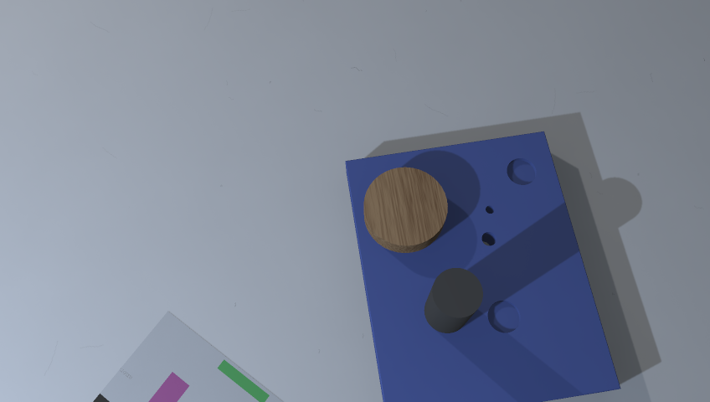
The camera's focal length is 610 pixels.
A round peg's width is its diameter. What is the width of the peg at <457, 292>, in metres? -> 0.027
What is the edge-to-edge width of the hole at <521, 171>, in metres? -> 0.019
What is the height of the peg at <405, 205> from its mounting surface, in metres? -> 0.016
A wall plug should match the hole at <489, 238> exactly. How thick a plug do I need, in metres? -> 0.009
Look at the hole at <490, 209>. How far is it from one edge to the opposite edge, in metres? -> 0.006
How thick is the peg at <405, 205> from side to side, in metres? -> 0.053
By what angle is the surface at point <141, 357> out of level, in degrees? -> 0
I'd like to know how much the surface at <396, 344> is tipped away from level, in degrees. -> 0
